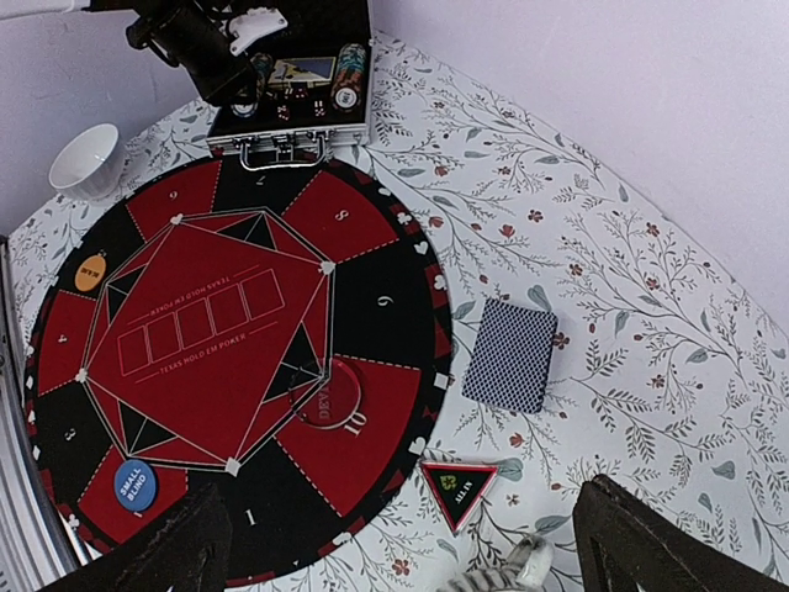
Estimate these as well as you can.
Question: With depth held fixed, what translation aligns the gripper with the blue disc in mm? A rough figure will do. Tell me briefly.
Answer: Go 232 millimeters to the left and 194 millimeters down.

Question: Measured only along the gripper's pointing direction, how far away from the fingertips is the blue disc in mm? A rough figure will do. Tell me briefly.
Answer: 135 millimeters from the fingertips.

